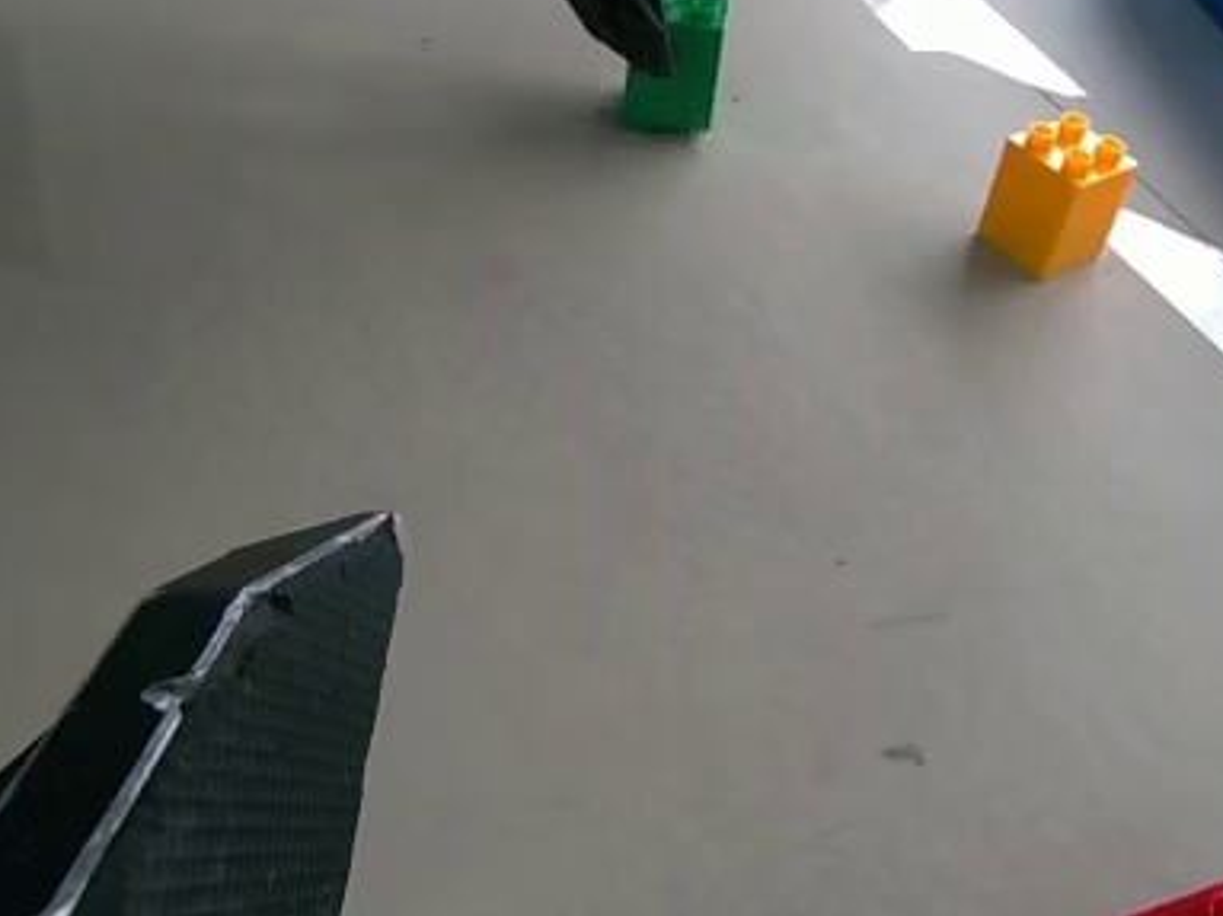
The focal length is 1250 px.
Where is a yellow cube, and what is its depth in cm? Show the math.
Pixel: (1061, 177)
Endpoints: (1021, 267), (1088, 122)
Size in the image = √((1088 - 1021)² + (267 - 122)²) = 160 px
Real size ≈ 4.7 cm
Depth = focal length · real size / size in the image = 1250 · 4.7 / 160 = 36.7 cm
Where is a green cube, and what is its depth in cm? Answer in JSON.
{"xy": [678, 103], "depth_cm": 40.7}
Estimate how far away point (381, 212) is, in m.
0.37
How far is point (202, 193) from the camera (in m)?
0.36
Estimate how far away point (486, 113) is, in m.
0.41
